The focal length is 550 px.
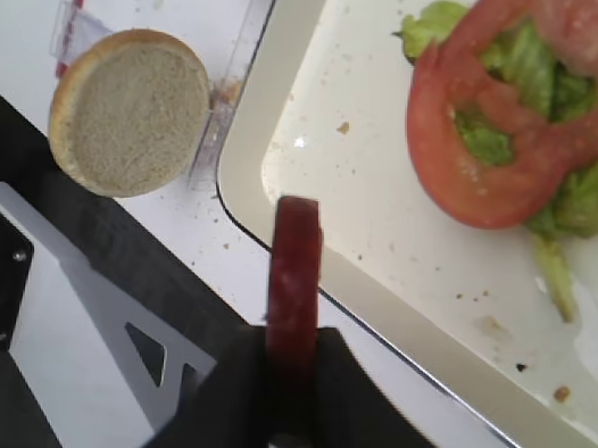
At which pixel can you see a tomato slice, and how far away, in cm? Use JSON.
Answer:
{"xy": [538, 110], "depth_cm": 18.2}

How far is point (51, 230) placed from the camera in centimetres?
39.3

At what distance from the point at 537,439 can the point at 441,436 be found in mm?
50

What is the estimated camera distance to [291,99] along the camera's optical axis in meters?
0.276

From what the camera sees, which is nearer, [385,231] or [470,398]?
[470,398]

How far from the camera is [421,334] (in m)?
0.238

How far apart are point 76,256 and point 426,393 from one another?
25.2cm

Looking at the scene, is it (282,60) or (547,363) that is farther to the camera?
(282,60)

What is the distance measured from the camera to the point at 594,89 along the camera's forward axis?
6.90 inches

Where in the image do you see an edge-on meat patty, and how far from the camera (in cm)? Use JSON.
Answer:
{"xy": [293, 291], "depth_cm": 9.8}

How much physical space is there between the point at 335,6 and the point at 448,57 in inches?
3.37

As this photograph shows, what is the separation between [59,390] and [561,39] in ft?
1.308

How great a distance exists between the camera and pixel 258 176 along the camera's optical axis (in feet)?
0.947

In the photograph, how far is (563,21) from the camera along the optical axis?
175mm

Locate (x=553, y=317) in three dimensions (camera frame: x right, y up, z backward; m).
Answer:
(0.097, -0.036, -0.215)

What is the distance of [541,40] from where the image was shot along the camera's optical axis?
0.178 m

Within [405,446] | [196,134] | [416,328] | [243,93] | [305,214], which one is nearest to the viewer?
[405,446]

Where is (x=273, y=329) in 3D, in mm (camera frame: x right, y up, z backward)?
(-5, -19, -99)

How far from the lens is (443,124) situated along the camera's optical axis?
0.198 meters
